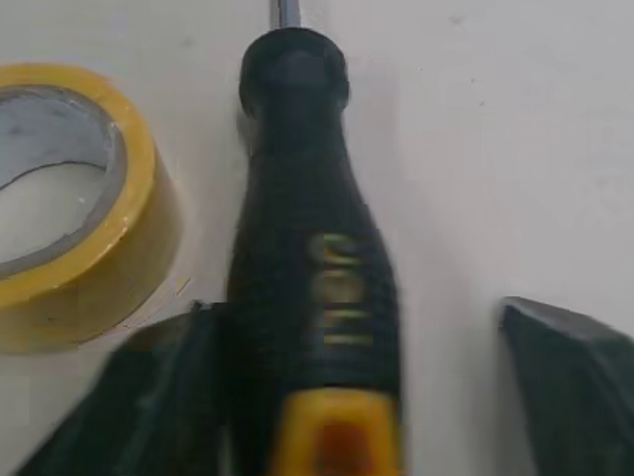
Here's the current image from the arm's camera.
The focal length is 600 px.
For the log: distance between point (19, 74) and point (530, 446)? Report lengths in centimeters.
10.1 cm

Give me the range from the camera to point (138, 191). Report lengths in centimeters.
9.2 cm

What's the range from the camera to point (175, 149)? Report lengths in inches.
4.6 in

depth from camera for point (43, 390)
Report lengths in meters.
0.096 m

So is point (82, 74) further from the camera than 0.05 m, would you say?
Yes

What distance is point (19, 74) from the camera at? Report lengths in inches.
4.1 in

